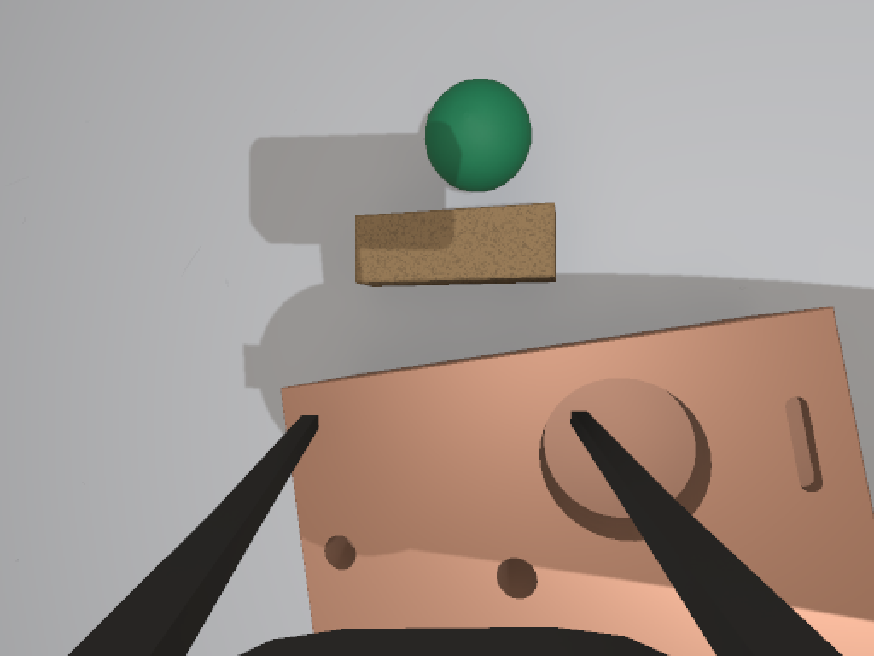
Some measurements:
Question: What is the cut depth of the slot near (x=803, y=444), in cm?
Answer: 0.5

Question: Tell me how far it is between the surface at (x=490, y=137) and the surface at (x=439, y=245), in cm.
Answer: 4.6

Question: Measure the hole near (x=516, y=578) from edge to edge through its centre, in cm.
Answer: 1.3

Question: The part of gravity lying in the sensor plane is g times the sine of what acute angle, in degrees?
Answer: 16

